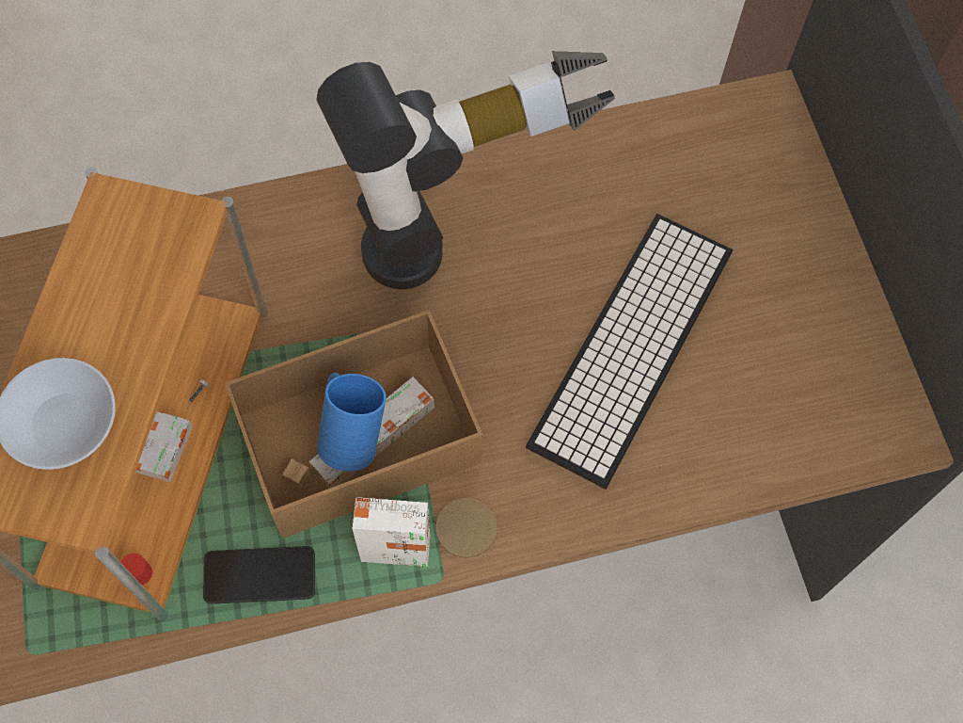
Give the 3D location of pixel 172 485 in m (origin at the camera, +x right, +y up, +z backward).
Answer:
(-0.434, -0.174, -1.867)

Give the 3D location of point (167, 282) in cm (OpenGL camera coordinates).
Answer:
(-38.7, 9.7, -163.8)

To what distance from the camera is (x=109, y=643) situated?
70.71 inches

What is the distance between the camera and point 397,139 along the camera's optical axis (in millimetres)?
1643

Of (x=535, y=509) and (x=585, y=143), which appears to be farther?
(x=585, y=143)

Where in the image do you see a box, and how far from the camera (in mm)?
(391,531), 1688 mm

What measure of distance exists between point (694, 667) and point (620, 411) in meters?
0.932

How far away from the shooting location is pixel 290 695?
8.578 ft

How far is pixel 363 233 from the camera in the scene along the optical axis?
2011mm

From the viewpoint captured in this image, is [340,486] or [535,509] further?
[535,509]

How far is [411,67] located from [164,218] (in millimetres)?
1629

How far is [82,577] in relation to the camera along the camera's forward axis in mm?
1814

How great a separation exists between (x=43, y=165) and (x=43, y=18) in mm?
417

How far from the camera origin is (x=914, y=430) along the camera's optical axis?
6.345 feet

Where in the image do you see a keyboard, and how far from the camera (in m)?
(629, 351), 1.961 m

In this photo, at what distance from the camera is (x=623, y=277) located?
6.589 ft

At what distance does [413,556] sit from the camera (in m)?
1.797

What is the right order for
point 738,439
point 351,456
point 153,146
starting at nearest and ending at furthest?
1. point 351,456
2. point 738,439
3. point 153,146

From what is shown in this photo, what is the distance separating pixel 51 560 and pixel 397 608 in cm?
98.6
